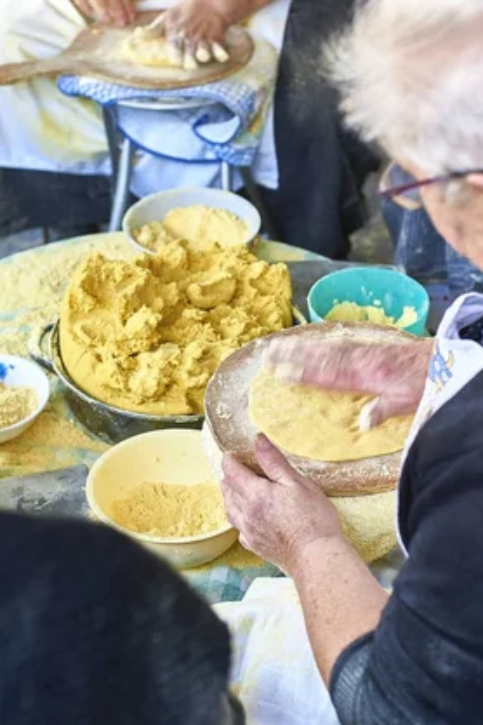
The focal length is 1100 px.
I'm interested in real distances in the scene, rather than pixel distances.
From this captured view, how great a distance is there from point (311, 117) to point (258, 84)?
0.21 m

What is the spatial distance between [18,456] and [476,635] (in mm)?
971

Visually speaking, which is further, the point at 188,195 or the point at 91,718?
the point at 188,195

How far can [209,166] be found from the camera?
297cm

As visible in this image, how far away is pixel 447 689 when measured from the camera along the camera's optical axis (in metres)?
1.17

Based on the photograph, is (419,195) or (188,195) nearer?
(419,195)

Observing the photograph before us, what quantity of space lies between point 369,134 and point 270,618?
0.67m

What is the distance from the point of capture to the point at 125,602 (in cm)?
90

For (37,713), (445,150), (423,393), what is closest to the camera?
(37,713)

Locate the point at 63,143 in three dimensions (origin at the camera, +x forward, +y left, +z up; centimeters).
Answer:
(304, 49, 61)

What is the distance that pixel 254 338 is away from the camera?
6.41 ft

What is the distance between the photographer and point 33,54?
9.78 feet

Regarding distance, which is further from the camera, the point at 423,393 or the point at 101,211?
the point at 101,211

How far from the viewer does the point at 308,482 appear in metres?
1.55

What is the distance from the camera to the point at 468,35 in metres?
1.14

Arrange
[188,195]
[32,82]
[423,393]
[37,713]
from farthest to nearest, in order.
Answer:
[32,82] > [188,195] > [423,393] > [37,713]

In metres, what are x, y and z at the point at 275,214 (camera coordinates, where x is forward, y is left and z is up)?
(3.14, -0.10, 0.42)

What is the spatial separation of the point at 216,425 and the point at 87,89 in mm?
1330

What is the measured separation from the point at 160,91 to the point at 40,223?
0.74m

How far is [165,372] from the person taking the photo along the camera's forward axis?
1.83 meters

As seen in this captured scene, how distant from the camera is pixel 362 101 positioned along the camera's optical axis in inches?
50.3

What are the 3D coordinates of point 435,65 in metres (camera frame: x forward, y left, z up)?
(1.16, -0.21, 0.32)

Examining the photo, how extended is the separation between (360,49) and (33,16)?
1952 millimetres
